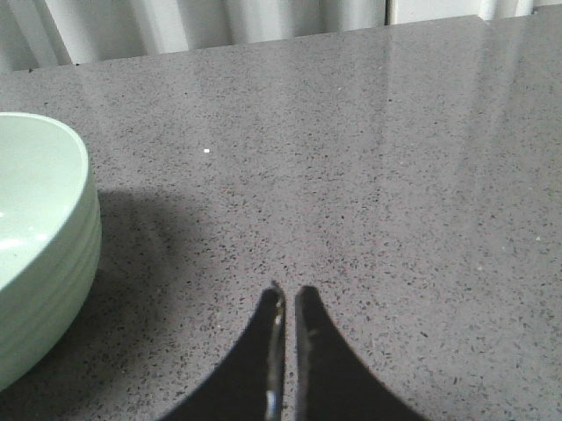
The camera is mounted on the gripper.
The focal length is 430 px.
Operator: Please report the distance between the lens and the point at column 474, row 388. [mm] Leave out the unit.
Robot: 214
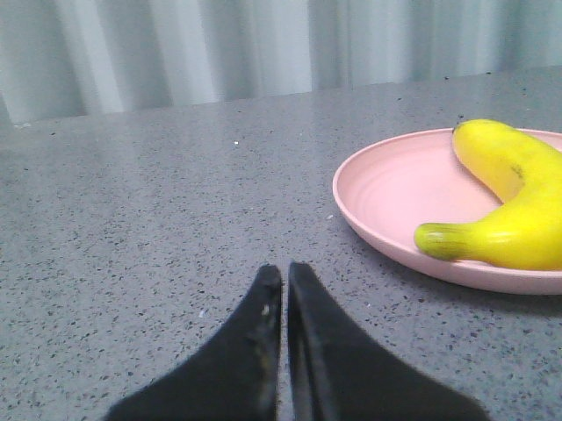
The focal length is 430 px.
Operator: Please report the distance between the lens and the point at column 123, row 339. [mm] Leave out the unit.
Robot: 219
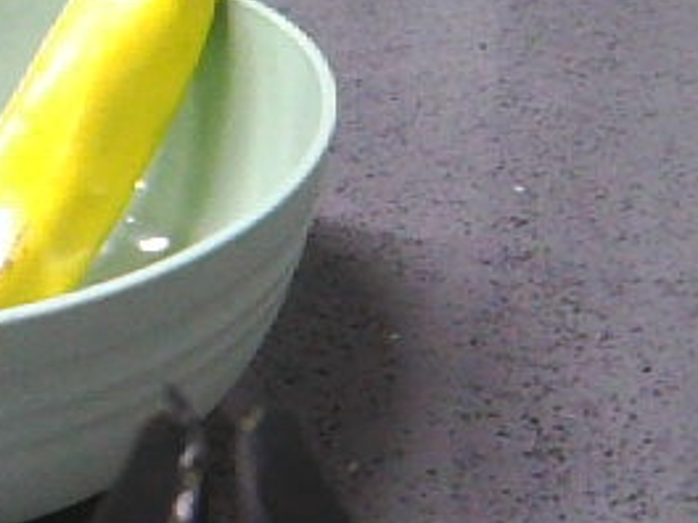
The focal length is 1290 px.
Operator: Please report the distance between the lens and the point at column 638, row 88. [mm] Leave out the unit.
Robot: 538
